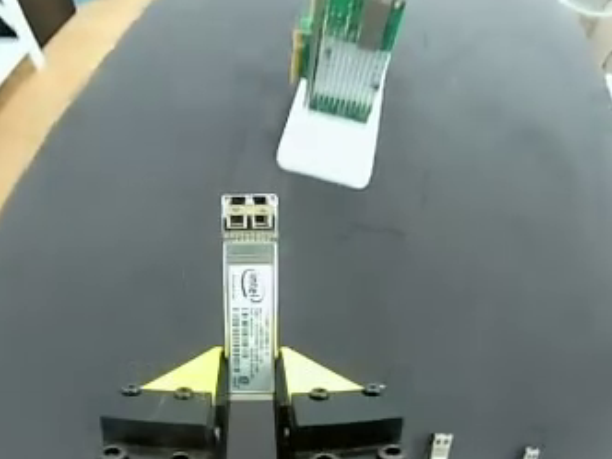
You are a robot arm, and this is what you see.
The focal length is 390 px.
(1) Which is nearer to the camera, would you say: the optical module located at column 249, row 290 or the surface at column 163, row 410?
Solution: Looks like the surface at column 163, row 410.
(2) Compute the norm of the vector from the optical module located at column 249, row 290 to the surface at column 353, row 275.
Solution: Roughly 0.186 meters.
(3) what depth is the surface at column 301, row 373 at
Solution: It's about 0.099 meters away.
(4) Okay, the surface at column 483, row 96 versus the surface at column 487, row 281: which one's closer to the camera?
Solution: The surface at column 487, row 281 is closest.
